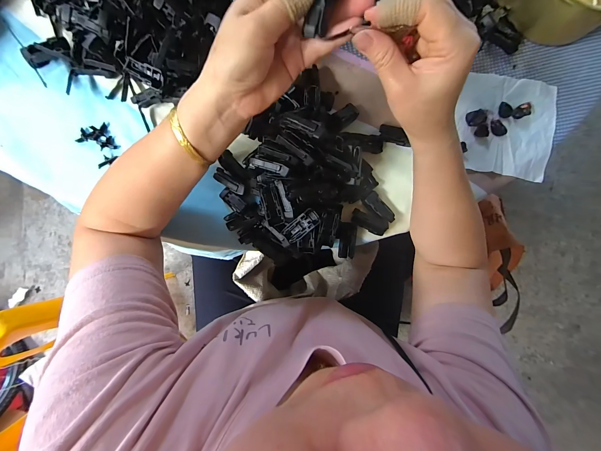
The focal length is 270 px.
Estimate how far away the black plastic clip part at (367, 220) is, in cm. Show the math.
Endpoints: (352, 211), (388, 229)
Real size ≈ 5.1 cm
Size in pixels = √((388 - 352)² + (229 - 211)²) = 40 px
Depth = focal length × real size / size in pixels = 270 × 5.1 / 40 = 34.4 cm
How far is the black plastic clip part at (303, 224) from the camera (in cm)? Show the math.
Endpoints: (286, 239), (318, 213)
Real size ≈ 4.7 cm
Size in pixels = √((318 - 286)² + (239 - 213)²) = 41 px
Depth = focal length × real size / size in pixels = 270 × 4.7 / 41 = 31.0 cm
